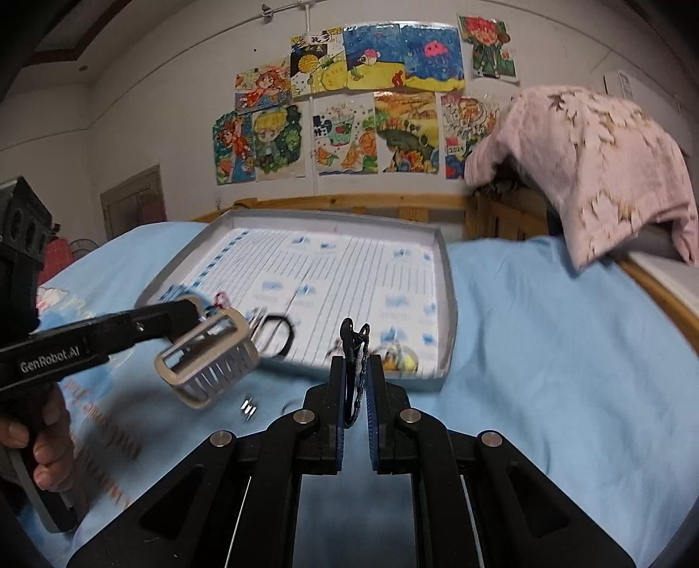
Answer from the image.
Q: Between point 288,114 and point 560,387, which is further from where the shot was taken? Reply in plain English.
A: The farther one is point 288,114.
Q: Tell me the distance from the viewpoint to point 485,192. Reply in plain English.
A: Close to 85.7 cm.
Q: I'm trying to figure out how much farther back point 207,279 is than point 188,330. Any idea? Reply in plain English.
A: Something like 18.4 cm.
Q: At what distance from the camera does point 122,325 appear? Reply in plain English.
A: Its depth is about 9.8 cm.
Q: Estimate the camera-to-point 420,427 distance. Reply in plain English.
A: 7.3 cm, roughly.
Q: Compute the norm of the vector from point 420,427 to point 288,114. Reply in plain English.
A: Somewhere around 126.7 cm.
